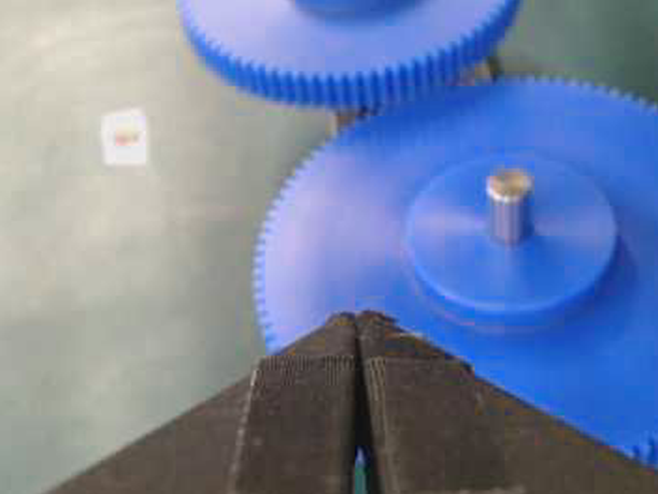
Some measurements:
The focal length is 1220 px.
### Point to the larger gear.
[524, 261]

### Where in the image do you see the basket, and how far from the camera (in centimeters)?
No basket in view, so I can't say.

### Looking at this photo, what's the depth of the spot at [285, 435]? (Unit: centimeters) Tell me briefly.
It's about 11.0 cm away.

